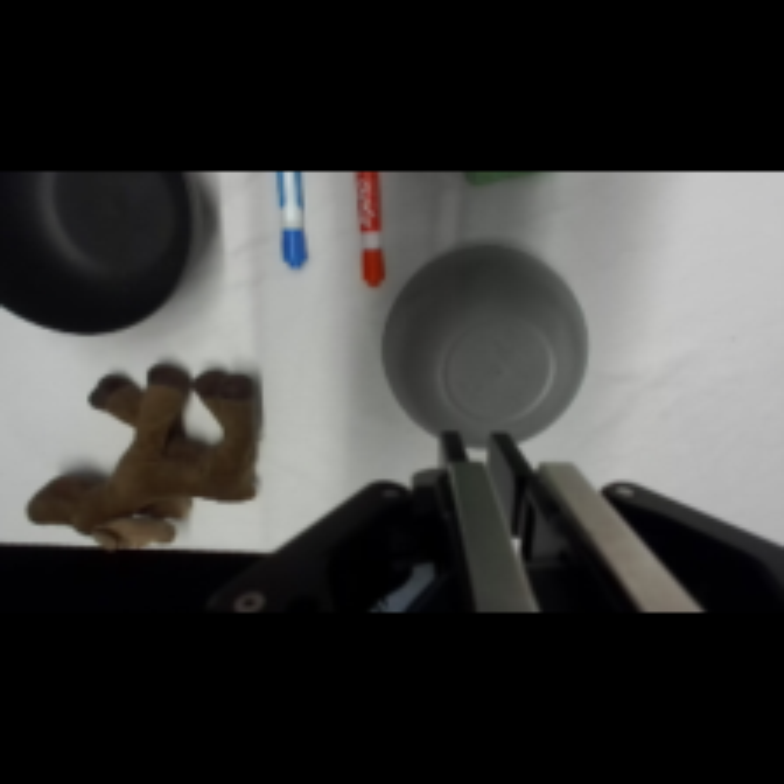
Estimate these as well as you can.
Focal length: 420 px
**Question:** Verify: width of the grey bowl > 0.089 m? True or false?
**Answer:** true

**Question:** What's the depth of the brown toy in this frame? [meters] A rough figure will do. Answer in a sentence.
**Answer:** From where the picture was taken, the brown toy is about 0.36 m away.

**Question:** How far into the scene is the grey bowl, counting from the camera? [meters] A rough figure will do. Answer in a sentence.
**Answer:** Relative to the camera, the grey bowl sits at a depth of 0.31 m.

